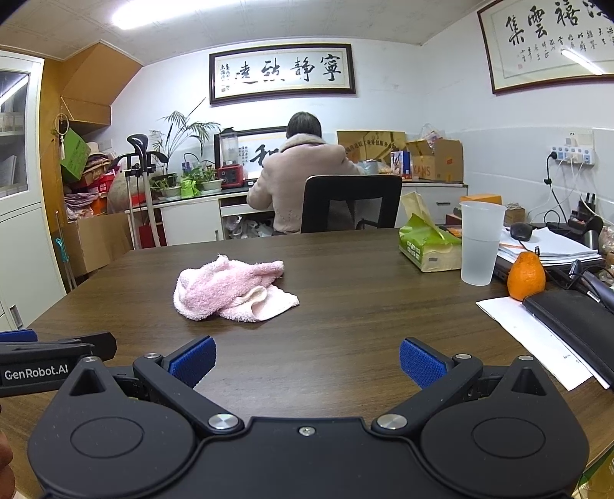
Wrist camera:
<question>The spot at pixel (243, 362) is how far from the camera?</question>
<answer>0.306 m</answer>
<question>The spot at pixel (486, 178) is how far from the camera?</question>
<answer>1.580 m</answer>
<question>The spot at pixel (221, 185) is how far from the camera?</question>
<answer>1.945 m</answer>
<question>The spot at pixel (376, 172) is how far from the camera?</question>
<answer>1.875 m</answer>
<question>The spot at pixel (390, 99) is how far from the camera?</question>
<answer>2.105 m</answer>
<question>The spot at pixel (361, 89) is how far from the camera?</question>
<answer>2.071 m</answer>
